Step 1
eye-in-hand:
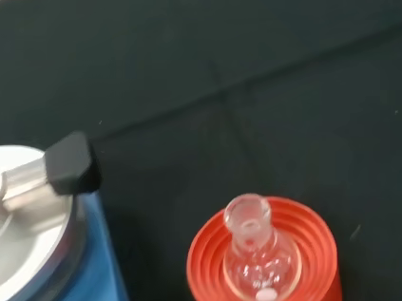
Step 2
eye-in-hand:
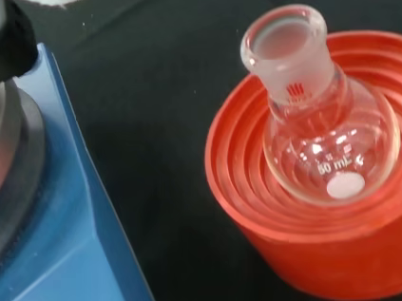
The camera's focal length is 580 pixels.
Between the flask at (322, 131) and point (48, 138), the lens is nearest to the flask at (322, 131).
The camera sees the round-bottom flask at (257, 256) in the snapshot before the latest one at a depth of 34 cm.
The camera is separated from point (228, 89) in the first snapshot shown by 56 cm.
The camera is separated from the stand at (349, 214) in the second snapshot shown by 19 cm.
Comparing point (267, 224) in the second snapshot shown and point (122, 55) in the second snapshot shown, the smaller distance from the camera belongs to point (267, 224) in the second snapshot shown.
